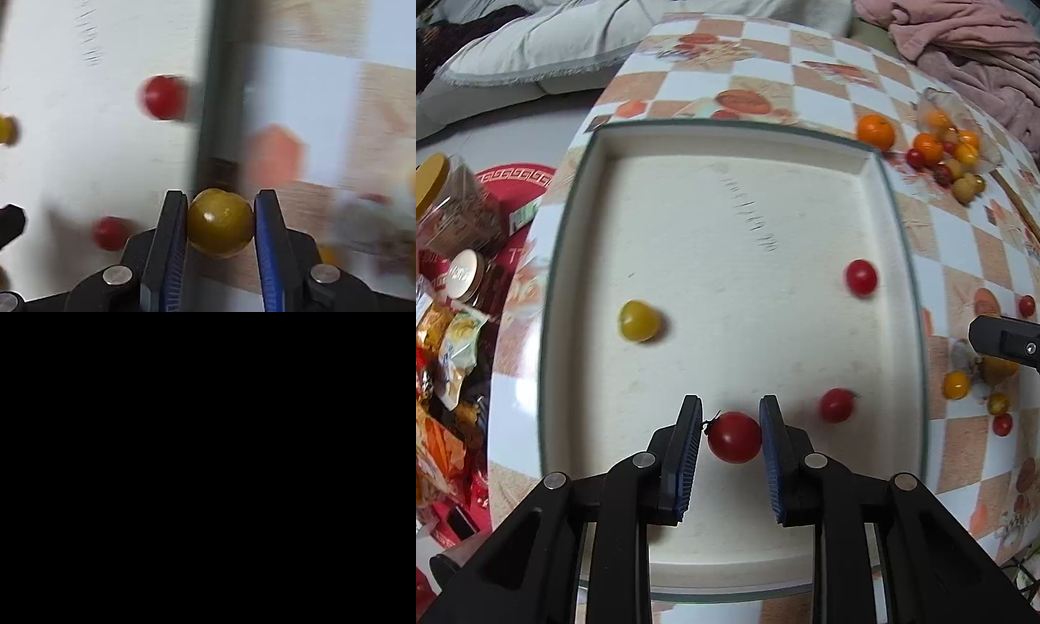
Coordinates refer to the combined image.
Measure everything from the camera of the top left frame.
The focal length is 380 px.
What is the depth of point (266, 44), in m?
0.194
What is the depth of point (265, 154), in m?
0.187
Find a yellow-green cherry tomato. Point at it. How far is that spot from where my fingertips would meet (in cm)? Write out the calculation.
Where the fingertips would meet: pixel (221, 212), depth: about 12.9 cm
Yellow-green cherry tomato: pixel (221, 220), depth: about 10.5 cm
Ahead = object depth - fingertip depth = 10.5 - 12.9 = -2.4 cm
Right of the fingertips: about 0.0 cm
Down from the fingertips: about -0.4 cm
Straight-line distance = sqrt(ahead^2 + right^2 + down^2) = sqrt((-2.4)^2 + 0.0^2 + (-0.4)^2) = 2.4 cm
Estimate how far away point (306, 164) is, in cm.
17.9
